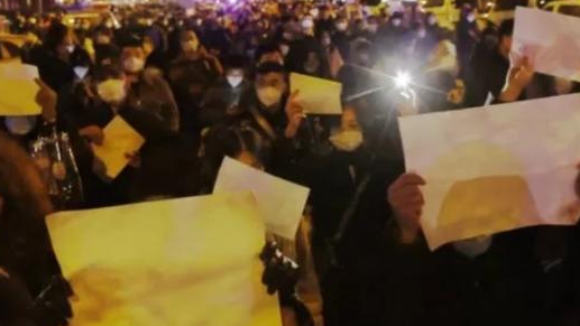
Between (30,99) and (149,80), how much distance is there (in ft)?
4.98

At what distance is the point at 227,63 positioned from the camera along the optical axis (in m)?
8.18

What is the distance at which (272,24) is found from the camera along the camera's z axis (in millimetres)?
20610

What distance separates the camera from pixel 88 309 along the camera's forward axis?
2.40m

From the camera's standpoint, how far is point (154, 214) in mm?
2382

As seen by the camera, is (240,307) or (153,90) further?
(153,90)

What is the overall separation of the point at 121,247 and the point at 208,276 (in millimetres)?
257

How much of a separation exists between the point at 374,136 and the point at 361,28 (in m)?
12.1

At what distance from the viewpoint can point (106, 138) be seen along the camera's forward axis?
17.6 ft

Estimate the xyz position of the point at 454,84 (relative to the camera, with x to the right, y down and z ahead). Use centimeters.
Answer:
(154, -73, 814)

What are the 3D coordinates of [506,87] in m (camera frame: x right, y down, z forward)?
(1.07, -0.37, 4.33)

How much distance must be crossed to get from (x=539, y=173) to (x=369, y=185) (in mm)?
1279

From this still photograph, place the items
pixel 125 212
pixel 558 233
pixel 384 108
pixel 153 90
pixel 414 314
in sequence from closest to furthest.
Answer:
pixel 125 212 → pixel 414 314 → pixel 558 233 → pixel 384 108 → pixel 153 90

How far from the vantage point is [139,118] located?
562 centimetres

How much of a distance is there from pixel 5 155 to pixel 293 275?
1.72 m

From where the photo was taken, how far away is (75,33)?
54.3ft

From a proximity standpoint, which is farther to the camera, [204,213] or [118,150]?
[118,150]

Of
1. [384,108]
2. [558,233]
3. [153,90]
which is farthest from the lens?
[153,90]

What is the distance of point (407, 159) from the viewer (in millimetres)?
2813

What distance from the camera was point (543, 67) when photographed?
413 centimetres

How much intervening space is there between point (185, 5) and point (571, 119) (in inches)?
2555

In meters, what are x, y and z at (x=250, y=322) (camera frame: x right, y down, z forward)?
(-0.11, 0.45, 2.48)
